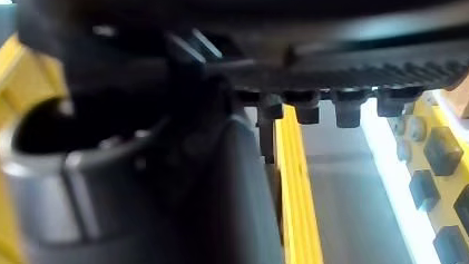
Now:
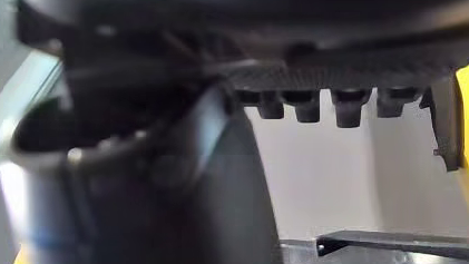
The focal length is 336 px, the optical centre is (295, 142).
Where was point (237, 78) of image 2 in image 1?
on the gripper
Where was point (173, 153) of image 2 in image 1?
on the gripper
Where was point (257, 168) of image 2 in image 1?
on the gripper
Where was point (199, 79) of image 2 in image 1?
on the gripper
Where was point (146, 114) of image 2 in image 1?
on the gripper
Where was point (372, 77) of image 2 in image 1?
on the gripper
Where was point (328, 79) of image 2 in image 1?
on the gripper
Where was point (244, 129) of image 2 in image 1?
on the gripper
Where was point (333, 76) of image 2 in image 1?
on the gripper
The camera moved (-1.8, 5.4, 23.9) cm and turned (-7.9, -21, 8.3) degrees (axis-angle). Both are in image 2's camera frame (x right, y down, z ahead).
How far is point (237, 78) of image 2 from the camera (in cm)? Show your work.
Same point in image 1: it moves with the camera, so can't triangulate
Depth by eye ≈ 6.8 cm
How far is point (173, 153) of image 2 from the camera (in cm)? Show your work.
Same point in image 1: it moves with the camera, so can't triangulate
Depth by eye ≈ 5.3 cm
